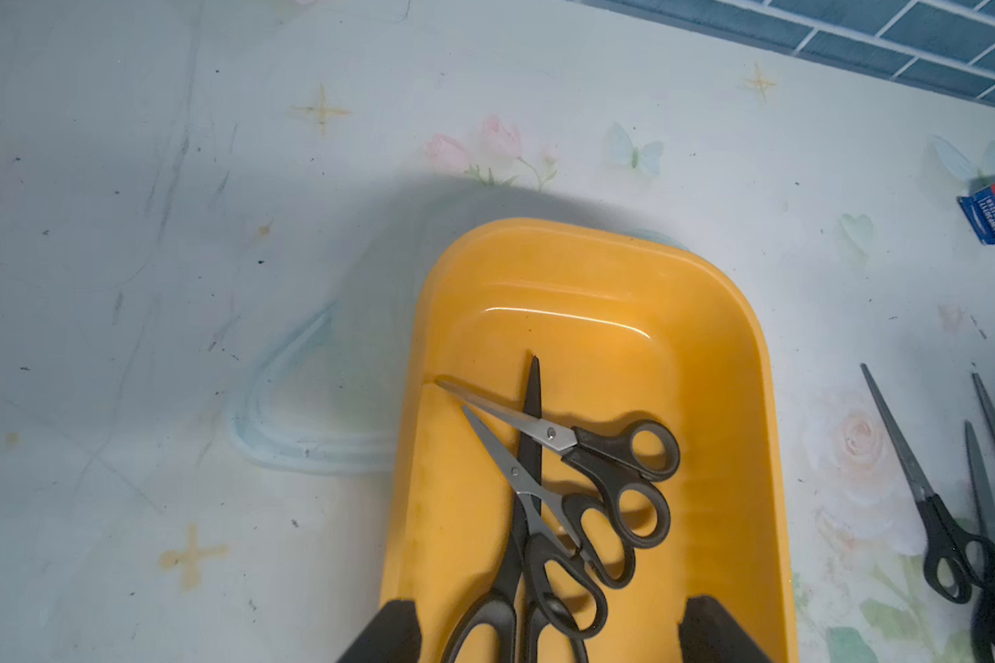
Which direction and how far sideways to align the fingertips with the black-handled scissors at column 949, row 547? 26.2 cm to the right
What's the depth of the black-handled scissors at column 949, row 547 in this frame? roughly 29.4 cm
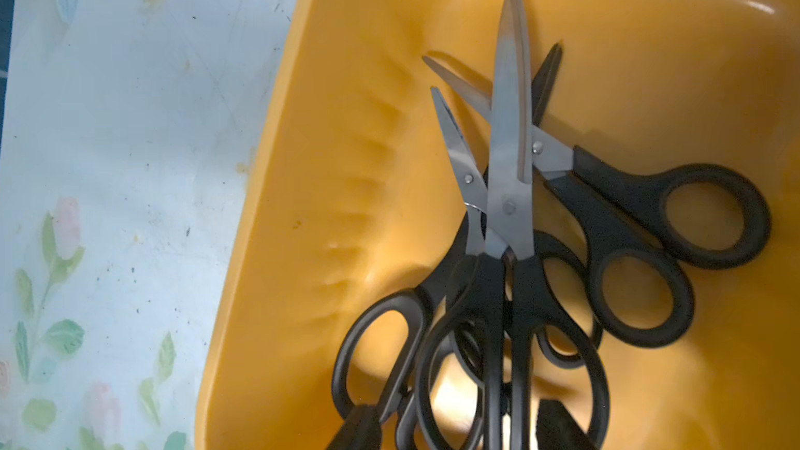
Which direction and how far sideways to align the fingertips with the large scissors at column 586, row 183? 5.2 cm to the right
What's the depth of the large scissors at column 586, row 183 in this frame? roughly 13.2 cm
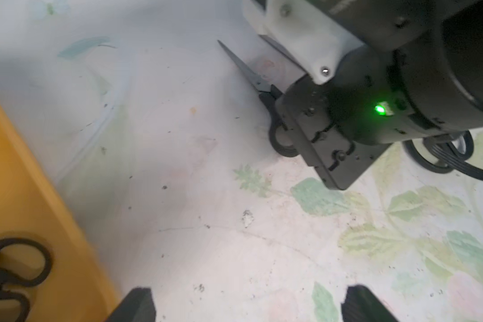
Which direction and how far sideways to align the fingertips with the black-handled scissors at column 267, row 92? 1.8 cm to the right
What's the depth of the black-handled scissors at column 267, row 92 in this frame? roughly 28.9 cm
